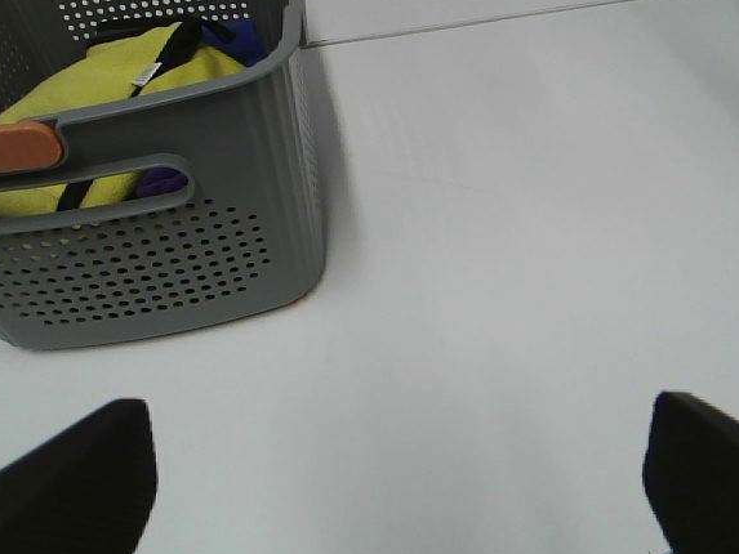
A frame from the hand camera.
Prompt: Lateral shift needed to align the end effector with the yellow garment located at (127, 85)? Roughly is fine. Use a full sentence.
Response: The sideways correction needed to align the end effector with the yellow garment located at (127, 85) is 185 millimetres left.

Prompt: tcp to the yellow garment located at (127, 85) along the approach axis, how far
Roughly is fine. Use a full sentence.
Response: Depth-wise, along the approach, the yellow garment located at (127, 85) lies in front of the fingers by 368 millimetres.

